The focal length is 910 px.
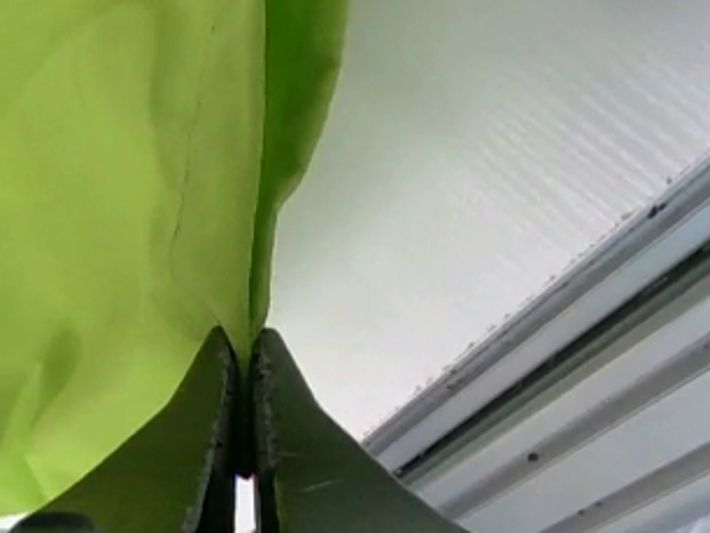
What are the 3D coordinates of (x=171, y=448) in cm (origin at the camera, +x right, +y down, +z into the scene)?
(-2.4, 2.3, 11.3)

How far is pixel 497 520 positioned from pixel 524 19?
0.587 ft

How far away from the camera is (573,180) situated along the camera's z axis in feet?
0.867

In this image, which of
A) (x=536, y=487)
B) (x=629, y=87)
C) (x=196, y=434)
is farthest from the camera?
(x=536, y=487)

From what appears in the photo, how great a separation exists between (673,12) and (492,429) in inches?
5.77

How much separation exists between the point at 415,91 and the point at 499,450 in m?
0.129

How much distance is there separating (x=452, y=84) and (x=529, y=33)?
0.025 m

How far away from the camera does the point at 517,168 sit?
0.268 m

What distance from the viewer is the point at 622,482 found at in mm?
304

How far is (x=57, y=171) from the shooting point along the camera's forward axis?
278mm

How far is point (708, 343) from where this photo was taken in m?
0.271

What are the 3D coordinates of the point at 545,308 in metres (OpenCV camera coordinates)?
(0.058, 0.013, 0.286)

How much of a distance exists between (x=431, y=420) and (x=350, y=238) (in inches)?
2.90

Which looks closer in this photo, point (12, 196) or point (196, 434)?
point (196, 434)

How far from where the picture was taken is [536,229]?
0.900 feet

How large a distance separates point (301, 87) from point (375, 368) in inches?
4.74

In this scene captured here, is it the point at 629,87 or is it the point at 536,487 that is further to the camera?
the point at 536,487

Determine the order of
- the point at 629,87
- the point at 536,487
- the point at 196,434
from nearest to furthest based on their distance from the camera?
the point at 196,434, the point at 629,87, the point at 536,487

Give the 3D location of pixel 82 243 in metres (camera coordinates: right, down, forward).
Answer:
(-0.087, -0.008, 0.278)

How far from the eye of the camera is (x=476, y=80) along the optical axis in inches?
10.26

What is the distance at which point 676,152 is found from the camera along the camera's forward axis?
0.824 feet

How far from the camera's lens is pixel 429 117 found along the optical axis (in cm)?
27.0

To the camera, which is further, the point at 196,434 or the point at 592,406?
the point at 592,406
